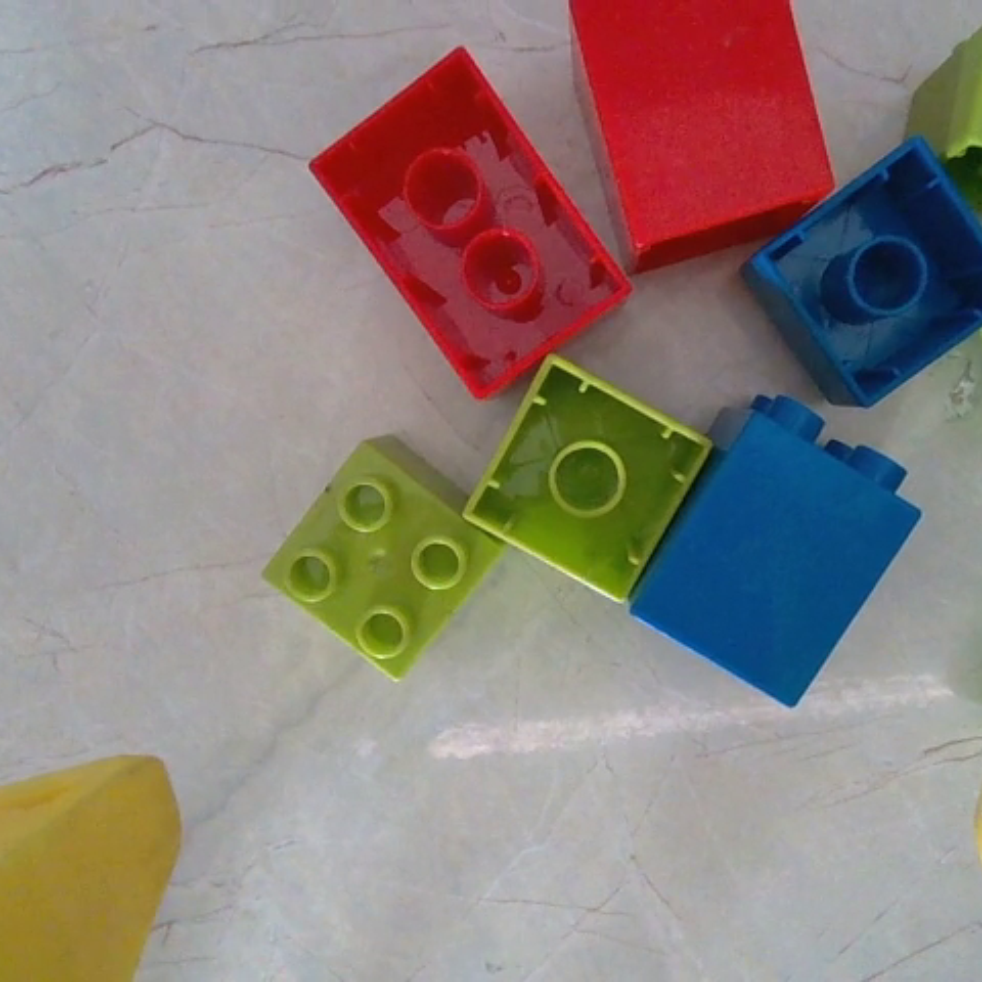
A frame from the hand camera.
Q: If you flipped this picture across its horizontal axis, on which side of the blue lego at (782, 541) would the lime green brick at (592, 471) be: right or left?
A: left
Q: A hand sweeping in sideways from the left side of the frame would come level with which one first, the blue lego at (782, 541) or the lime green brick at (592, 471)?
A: the lime green brick
